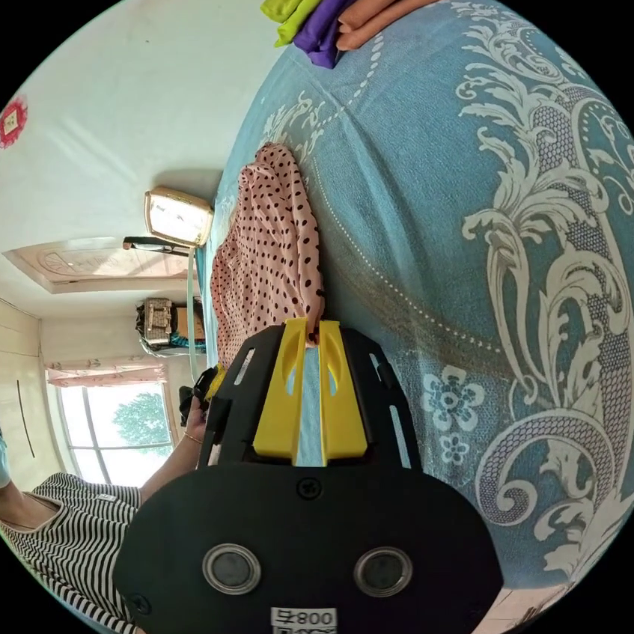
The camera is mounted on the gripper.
Let me know the depth of the point at (156,415). Roughly is fine.
About 3048 millimetres.
Let me know the depth of the point at (129,294). Roughly is fine.
About 2167 millimetres.
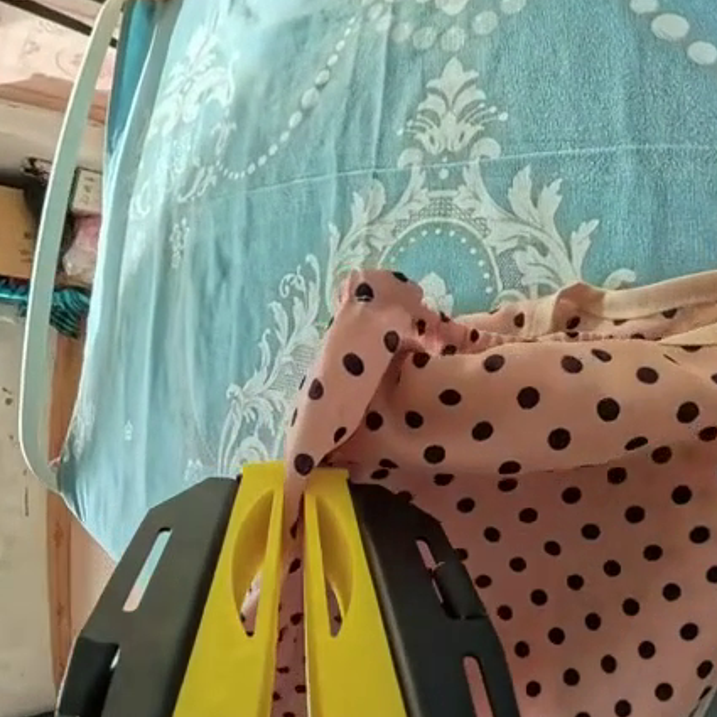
Let me know the depth of the point at (277,76). Roughly is fine.
About 508 millimetres.
Let me know the depth of the point at (31,122). Roughly is fine.
About 1763 millimetres.
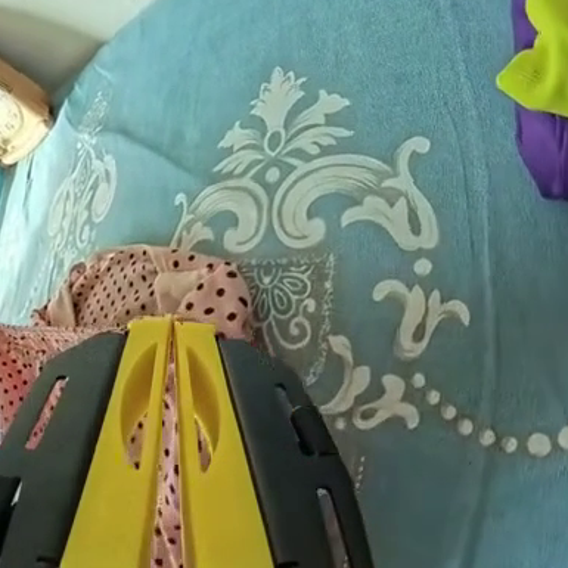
Let me know the depth of the point at (52,224). Roughly is fine.
About 771 millimetres.
Let me know the depth of the point at (533,360). Roughly is fine.
About 222 millimetres.
